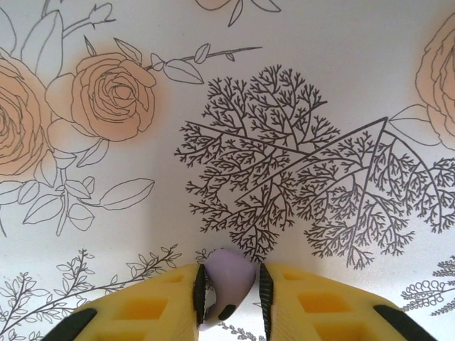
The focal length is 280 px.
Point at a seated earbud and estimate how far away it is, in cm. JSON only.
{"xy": [231, 273], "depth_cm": 8.8}
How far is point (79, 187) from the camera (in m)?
0.091
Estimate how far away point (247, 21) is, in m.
0.075
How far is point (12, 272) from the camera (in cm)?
10.1
